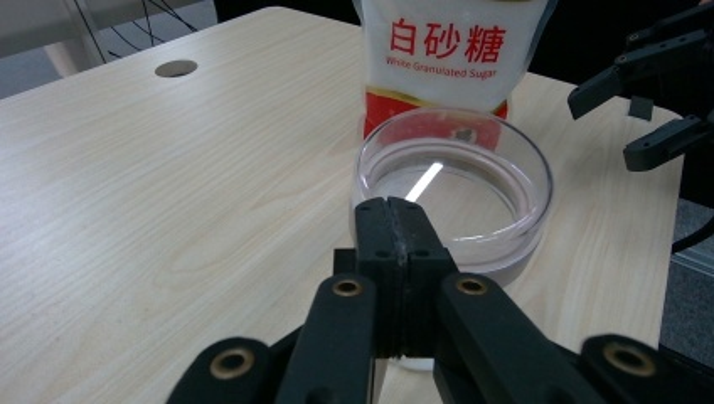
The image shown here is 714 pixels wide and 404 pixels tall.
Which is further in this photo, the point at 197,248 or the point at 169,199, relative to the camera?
the point at 169,199

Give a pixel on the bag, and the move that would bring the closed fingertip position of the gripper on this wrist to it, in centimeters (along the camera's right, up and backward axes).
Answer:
[442,51], offset (4.4, 10.3, -11.7)

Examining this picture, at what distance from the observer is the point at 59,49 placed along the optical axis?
1.284 m

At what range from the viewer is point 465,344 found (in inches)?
2.42

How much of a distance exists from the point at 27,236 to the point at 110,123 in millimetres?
141

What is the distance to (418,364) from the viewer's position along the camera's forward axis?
191mm

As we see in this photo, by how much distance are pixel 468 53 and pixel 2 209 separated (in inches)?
13.71

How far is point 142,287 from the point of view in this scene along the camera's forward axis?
22.5 cm

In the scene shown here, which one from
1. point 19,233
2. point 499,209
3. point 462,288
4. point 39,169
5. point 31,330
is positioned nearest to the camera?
point 462,288

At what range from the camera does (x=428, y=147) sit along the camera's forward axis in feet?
0.580

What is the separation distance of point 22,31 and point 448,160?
1490 millimetres

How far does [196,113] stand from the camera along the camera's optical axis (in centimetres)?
36.5

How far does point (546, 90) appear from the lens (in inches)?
15.88

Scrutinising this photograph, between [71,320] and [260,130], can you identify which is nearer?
[71,320]

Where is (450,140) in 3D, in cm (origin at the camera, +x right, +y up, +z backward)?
(4.5, 3.0, -17.6)

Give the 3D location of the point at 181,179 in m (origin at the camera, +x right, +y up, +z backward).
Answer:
(-0.143, 0.019, -0.296)

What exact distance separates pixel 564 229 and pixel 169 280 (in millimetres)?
271

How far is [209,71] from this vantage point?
431mm

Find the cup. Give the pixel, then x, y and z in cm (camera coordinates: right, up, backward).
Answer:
(455,180), at (4.6, 1.0, -17.3)
